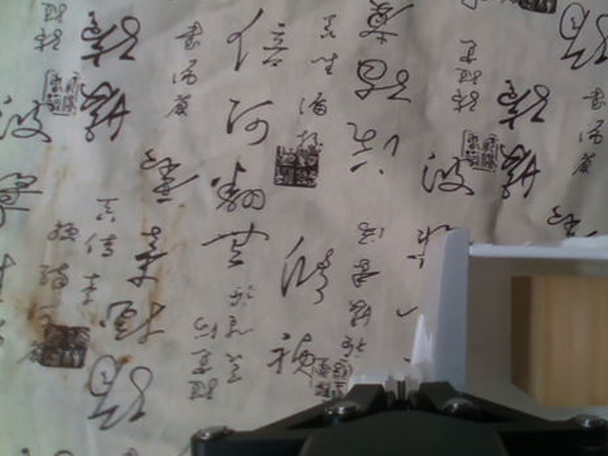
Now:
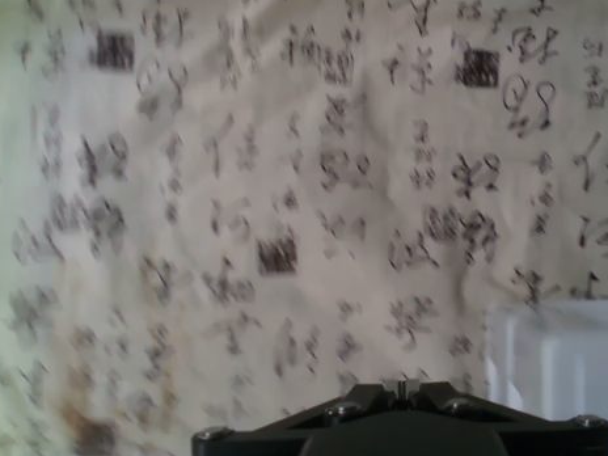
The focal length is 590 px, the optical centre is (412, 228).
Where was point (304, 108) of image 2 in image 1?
[343, 8]
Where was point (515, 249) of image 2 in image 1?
[555, 187]
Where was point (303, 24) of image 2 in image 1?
out of view
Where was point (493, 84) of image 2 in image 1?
[550, 10]
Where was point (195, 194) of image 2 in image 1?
[212, 88]
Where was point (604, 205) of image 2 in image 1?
out of view
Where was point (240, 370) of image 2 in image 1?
[240, 285]
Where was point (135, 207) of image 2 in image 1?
[142, 93]
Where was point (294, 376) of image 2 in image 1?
[300, 298]
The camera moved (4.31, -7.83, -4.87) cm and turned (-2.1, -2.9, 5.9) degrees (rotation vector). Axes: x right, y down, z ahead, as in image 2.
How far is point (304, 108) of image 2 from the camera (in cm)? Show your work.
Match in image 1: (343, 8)
Lens distortion: small
With the camera's turn undone = (343, 8) rotated by (2.1, 2.9, -5.9) degrees = (349, -9)
Parallax in y = -9 - 108 = -117 px
Pixels from centre = -9 - 228 = -237 px
Depth = (focal length * move down - pixels from centre * move ahead) / parallax = (590 * (-7.83) - (-237) * (-4.87)) / (-117) = (-4619.7 - 1154.19) / (-117) = -5773.89 / (-117) = 49.3 cm
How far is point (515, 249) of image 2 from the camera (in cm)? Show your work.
Match in image 1: (555, 187)
Lens distortion: small
With the camera's turn undone = (555, 187) rotated by (2.1, 2.9, -5.9) degrees = (581, 148)
Parallax in y = 148 - 249 = -101 px
Pixels from centre = 148 - 228 = -80 px
Depth = (focal length * move down - pixels from centre * move ahead) / parallax = (590 * (-7.83) - (-80) * (-4.87)) / (-101) = (-4619.7 - 389.6) / (-101) = -5009.3 / (-101) = 49.6 cm
